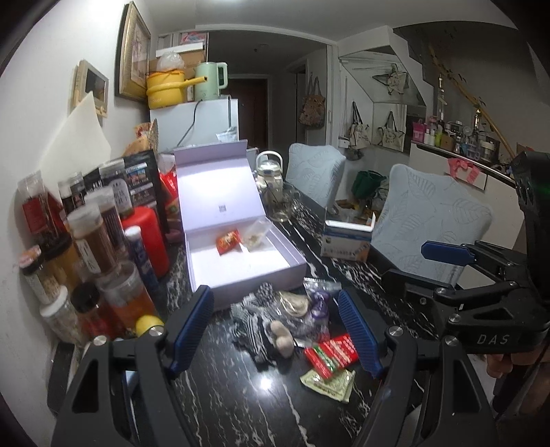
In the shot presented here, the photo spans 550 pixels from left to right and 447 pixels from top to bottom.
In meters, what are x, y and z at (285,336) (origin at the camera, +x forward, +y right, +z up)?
(0.269, 0.016, -0.145)

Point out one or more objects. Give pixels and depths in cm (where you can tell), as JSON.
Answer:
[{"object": "glass teapot", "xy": [274, 178]}, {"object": "clear bag", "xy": [255, 235]}, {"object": "striped plush toy", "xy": [261, 326], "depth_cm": 27.6}, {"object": "purple foil bag", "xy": [318, 303], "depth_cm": 31.7}, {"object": "red packet", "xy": [228, 240], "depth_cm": 51.5}, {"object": "red sachet", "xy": [332, 356], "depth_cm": 25.6}]

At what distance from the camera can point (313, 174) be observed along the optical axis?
91.9 cm

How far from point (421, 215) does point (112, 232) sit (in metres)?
0.856

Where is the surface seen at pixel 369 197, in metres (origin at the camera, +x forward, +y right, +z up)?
(2.170, 1.064, 0.390)

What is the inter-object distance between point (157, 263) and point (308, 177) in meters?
0.760

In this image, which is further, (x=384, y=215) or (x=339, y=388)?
(x=384, y=215)

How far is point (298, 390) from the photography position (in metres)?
0.232

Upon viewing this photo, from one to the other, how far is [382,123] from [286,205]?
2327 millimetres

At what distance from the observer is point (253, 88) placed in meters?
3.315

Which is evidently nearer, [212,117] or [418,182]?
[418,182]

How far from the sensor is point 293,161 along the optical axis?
3.478ft

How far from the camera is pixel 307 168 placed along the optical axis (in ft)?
3.186

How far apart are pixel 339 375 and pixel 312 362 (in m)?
0.046

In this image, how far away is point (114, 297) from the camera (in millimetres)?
253

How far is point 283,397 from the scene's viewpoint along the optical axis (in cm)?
22.2

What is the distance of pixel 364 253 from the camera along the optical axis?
474 mm

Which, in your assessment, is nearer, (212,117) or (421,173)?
(421,173)
